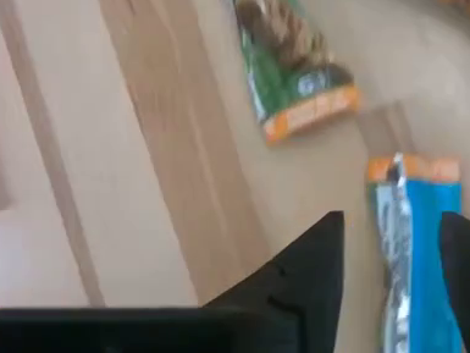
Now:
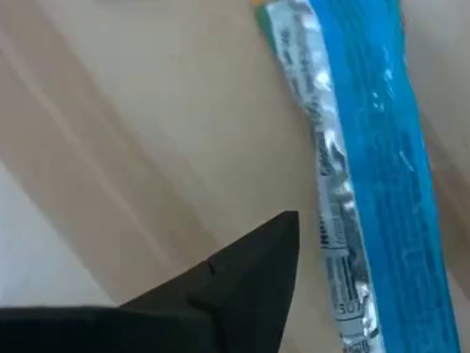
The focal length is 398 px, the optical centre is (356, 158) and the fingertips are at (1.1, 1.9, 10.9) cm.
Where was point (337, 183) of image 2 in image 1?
[400, 310]
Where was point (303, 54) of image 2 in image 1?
[396, 225]
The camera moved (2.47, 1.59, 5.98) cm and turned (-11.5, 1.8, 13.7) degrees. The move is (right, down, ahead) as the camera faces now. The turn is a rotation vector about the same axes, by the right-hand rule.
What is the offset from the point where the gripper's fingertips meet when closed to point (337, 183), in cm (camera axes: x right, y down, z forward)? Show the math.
Same point in image 1: (400, 310)
Lens distortion: small
With the camera's turn undone = (400, 310) rotated by (11.5, -1.8, -13.7) degrees = (409, 212)
Parallax in x = 409 − 337 = 72 px
Pixels from centre = 409 − 356 = 53 px
Depth = (focal length × move right − pixels from centre × move ahead) / parallax = (398 × 2.47 − 53 × 5.98) / 72 = (983.06 − 316.94) / 72 = 666.12 / 72 = 9.3 cm
Right of the camera = (x − centre x) × depth / focal length = (337 − 356) × 9.3 / 398 = -0.4 cm
Down from the camera = (y − centre y) × depth / focal length = (183 − 158) × 9.3 / 398 = 0.6 cm
Offset = (right, down, depth) − fingertips = (-0.4, 0.6, 9.3) − (1.1, 1.9, 10.9) = (-1.5, -1.3, -1.6) cm
Would the fingertips close on that exact spot? maybe
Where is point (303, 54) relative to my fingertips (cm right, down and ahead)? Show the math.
Same point in image 1: (396, 225)
Lens distortion: small
With the camera's turn undone = (396, 225) rotated by (11.5, -1.8, -13.7) degrees = (388, 135)
Parallax in x = 388 − 303 = 85 px
Pixels from centre = 388 − 356 = 32 px
Depth = (focal length × move right − pixels from centre × move ahead) / parallax = (398 × 2.47 − 32 × 5.98) / 85 = (983.06 − 191.36) / 85 = 791.7 / 85 = 9.3 cm
Right of the camera = (x − centre x) × depth / focal length = (303 − 356) × 9.3 / 398 = -1.2 cm
Down from the camera = (y − centre y) × depth / focal length = (54 − 158) × 9.3 / 398 = -2.4 cm
Offset = (right, down, depth) − fingertips = (-1.2, -2.4, 9.3) − (1.1, 1.9, 10.9) = (-2.3, -4.3, -1.6) cm
Would the fingertips close on that exact spot? no
